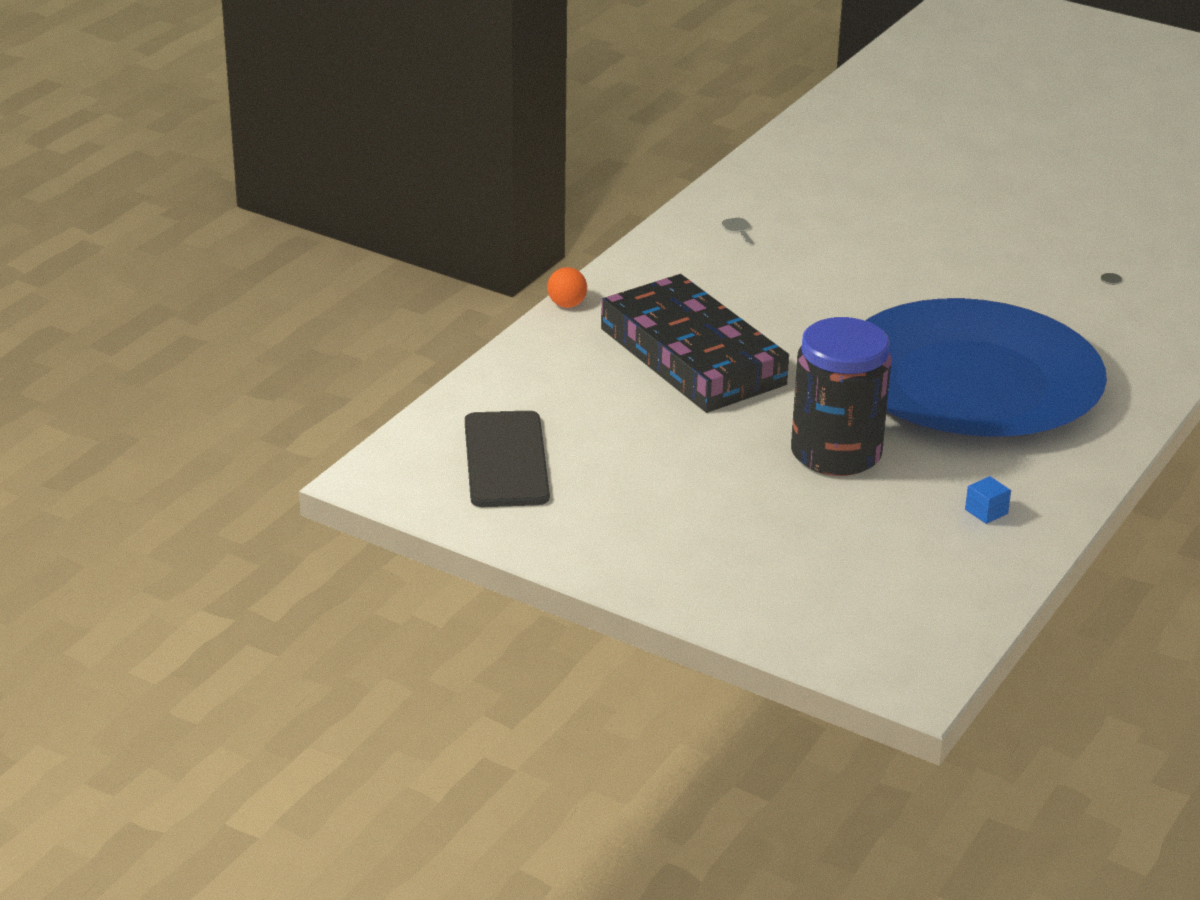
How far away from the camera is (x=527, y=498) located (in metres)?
2.122

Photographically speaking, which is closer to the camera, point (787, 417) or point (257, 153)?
point (787, 417)

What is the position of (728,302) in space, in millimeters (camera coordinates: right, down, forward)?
(128, -147, 2425)

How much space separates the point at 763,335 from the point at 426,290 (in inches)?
55.79

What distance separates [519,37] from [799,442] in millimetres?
1401

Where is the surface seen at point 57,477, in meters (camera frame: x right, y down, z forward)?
(-0.720, 0.036, 3.225)

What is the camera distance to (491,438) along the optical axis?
2.199 meters

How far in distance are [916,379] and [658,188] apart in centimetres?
168.6

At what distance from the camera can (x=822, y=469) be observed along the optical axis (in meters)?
2.165

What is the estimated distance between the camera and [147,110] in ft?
13.595

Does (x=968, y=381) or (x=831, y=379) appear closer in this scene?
(x=831, y=379)

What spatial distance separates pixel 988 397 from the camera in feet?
7.474

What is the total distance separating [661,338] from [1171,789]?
2.912 ft

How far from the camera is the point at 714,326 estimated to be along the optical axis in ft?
7.597

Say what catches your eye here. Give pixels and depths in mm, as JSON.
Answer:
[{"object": "phone", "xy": [506, 459], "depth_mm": 2171}, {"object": "plate", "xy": [987, 367], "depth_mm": 2322}]

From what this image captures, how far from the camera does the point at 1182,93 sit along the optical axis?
2845 mm

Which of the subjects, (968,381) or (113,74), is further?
(113,74)

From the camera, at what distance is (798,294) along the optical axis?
2.440 metres
